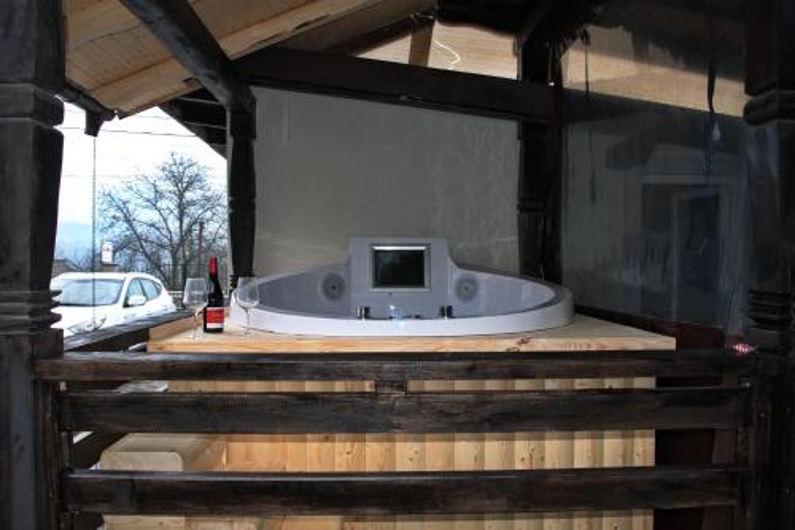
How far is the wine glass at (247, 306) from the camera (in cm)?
255.5
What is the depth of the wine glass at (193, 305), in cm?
208.9
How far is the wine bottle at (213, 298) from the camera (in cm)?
206.8
